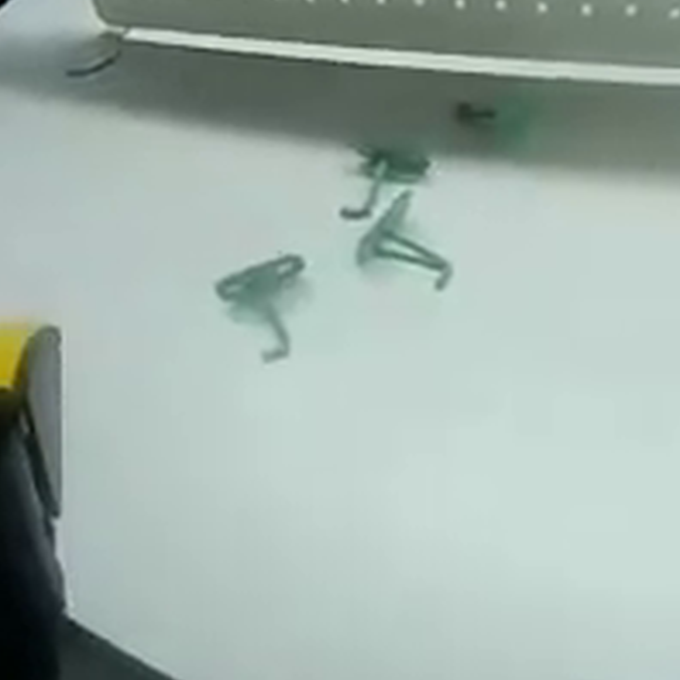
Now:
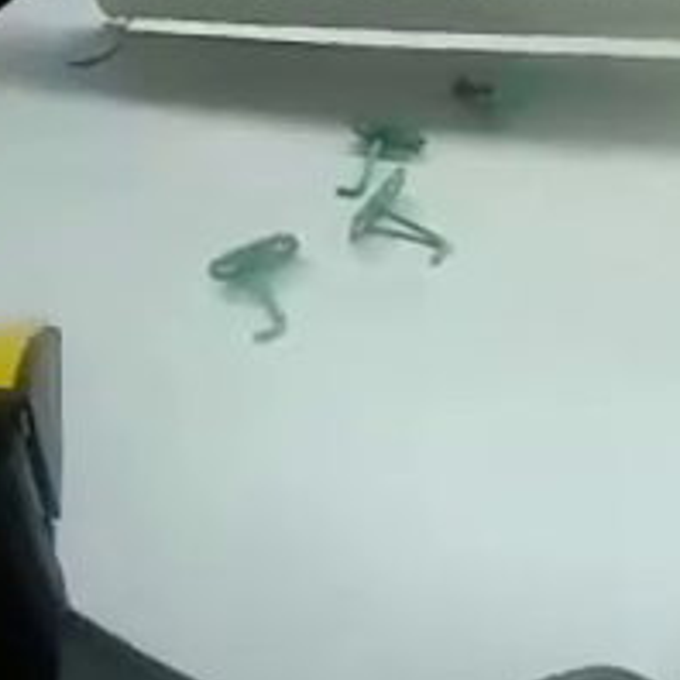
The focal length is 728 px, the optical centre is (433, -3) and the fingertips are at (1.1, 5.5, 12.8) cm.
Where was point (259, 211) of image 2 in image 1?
[265, 231]
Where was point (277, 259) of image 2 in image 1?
[281, 279]
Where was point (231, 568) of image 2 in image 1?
[238, 582]
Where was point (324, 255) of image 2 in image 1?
[329, 276]
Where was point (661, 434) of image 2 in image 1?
[660, 457]
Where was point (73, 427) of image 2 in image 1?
[72, 430]
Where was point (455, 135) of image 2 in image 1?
[458, 158]
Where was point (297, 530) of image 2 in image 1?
[304, 547]
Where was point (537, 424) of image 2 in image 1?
[541, 446]
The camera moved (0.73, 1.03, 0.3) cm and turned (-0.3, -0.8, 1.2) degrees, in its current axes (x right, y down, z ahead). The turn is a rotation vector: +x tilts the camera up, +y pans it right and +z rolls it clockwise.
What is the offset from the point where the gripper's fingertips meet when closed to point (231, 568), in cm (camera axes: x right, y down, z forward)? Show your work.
In image 1: (238, 582)
Lens distortion: large, but it has little effect on this depth
With the camera's turn undone = (238, 582) rotated by (0.3, 0.8, -1.2) degrees = (262, 578)
Disparity in x = 262 - 231 = 31 px
Pixels from centre = 262 - 433 = -171 px
Depth = (focal length * move right - pixels from centre * move ahead) / disparity = (728 * 0.73 - (-171) * 0.3) / 31 = (531.44 - (-51.3)) / 31 = 582.74 / 31 = 18.8 cm
Right of the camera ~ -7.0 cm
Down from the camera ~ 19.9 cm
From the fingertips = (right, down, depth) - fingertips = (-7.0, 19.9, 18.8) - (1.1, 5.5, 12.8) = (-8.1, 14.4, 6.0) cm
Between the fingers? no
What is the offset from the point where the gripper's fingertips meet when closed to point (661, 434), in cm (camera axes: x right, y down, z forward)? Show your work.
In image 1: (660, 457)
Lens distortion: too large to triangulate
Estimated depth ~ 21.6 cm
Right of the camera ~ 8.1 cm
Down from the camera ~ 15.6 cm
From the fingertips = (right, down, depth) - fingertips = (8.1, 15.6, 21.6) - (1.1, 5.5, 12.8) = (7.0, 10.1, 8.8) cm
Between the fingers? no
